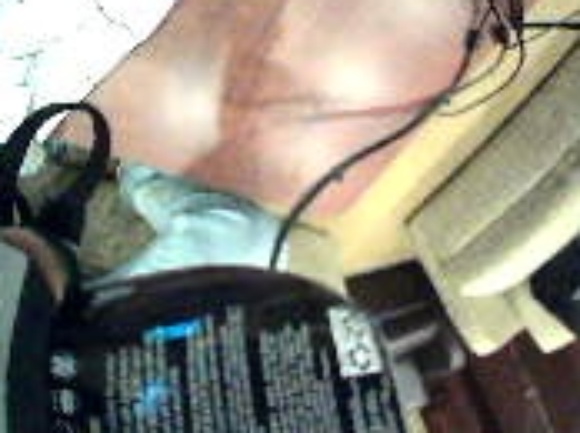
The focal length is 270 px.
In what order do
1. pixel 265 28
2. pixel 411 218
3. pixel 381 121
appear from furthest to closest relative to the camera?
1. pixel 411 218
2. pixel 381 121
3. pixel 265 28

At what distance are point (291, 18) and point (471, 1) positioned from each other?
181 mm

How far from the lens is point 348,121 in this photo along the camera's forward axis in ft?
0.86

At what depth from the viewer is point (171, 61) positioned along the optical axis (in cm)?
19.8

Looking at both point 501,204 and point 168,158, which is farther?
point 501,204

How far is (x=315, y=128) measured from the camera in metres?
0.26

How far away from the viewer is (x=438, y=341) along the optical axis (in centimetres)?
99.3

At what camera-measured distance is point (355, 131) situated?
0.27m

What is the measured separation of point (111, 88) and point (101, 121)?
0.04 metres

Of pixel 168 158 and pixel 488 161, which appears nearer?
pixel 168 158

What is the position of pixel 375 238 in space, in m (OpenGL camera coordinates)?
(0.344, -0.091, -1.077)

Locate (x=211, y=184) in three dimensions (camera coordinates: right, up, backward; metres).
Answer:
(-0.089, 0.035, -0.302)

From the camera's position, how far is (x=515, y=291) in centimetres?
94.1

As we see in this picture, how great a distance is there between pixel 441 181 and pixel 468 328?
0.54 m

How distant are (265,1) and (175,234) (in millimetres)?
299

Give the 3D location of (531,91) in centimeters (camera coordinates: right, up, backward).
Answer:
(84.2, 43.6, -62.8)

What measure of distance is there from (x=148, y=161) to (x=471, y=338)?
40.37 inches

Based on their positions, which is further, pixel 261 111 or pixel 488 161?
pixel 488 161

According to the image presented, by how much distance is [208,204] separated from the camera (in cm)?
37.9

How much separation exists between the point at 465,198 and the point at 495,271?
28.3 centimetres

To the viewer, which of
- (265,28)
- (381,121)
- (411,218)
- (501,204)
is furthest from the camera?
(411,218)

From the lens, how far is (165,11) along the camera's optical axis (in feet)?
0.52

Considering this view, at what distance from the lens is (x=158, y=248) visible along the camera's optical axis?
35.5cm
